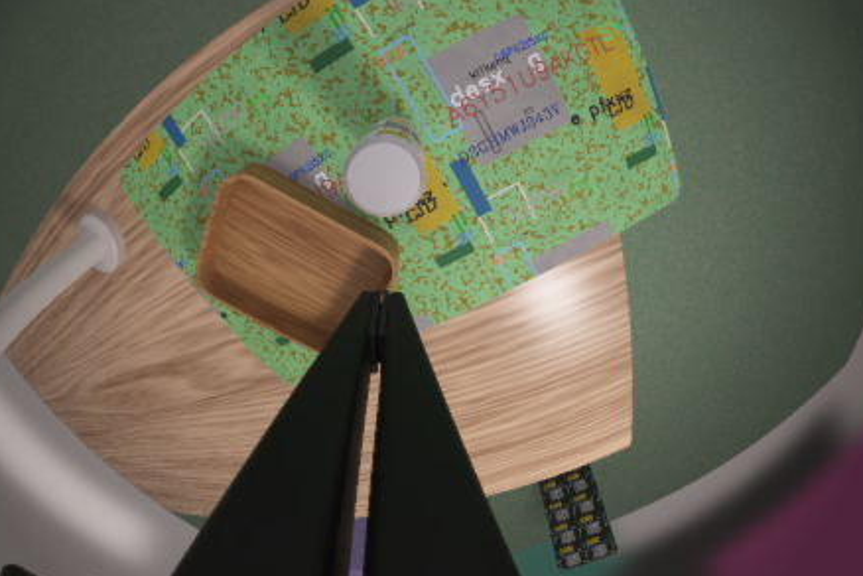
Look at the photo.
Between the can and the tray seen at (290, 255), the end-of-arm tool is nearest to the can.
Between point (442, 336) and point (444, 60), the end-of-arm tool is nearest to point (444, 60).
